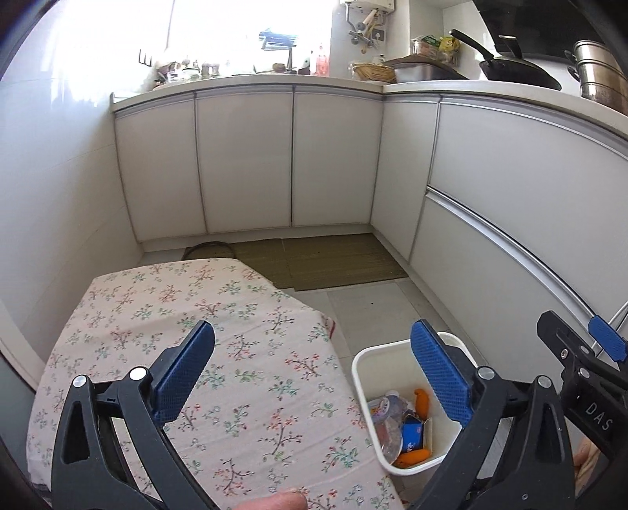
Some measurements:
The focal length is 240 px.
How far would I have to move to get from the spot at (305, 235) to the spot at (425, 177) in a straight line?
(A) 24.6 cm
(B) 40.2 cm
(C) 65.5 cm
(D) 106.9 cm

(C)

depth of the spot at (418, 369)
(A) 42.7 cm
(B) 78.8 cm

(A)

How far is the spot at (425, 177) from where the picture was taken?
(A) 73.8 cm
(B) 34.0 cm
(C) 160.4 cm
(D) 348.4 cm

(A)

